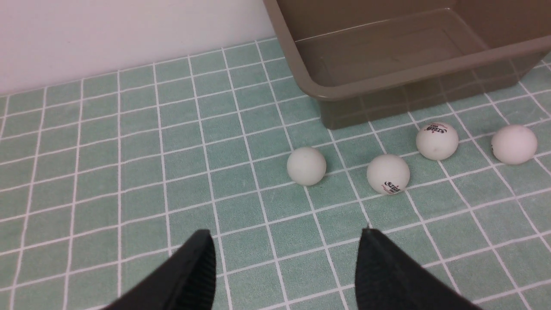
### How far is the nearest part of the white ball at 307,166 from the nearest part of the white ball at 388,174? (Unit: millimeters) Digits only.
40

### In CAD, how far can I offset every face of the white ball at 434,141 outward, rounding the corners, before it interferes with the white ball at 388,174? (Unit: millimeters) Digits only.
35

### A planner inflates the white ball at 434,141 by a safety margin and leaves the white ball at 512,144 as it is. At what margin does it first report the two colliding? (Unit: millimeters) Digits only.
39

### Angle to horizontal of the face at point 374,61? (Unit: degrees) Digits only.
1

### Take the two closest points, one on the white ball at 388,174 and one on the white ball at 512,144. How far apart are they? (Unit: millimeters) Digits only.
98

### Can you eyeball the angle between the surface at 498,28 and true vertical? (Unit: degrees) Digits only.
2

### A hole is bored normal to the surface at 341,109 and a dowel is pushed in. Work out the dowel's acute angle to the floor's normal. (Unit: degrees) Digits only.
74

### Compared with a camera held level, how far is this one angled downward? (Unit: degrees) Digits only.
53

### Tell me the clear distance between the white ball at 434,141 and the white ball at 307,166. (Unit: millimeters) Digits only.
96

